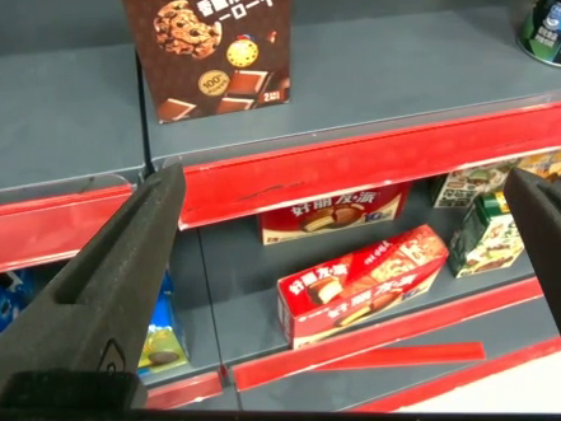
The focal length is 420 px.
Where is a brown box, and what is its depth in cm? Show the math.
Pixel: (206, 8)
Opposite edges: (136, 42), (289, 42)
Apparent size = 289 - 136 = 153 px
True size: about 9.4 cm
Depth = focal length * true size / apparent size = 420 * 9.4 / 153 = 25.8 cm
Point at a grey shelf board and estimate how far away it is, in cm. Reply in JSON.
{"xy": [410, 60], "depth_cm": 35.5}
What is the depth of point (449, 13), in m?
0.408
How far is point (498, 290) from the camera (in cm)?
75.2
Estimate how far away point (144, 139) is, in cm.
27.9
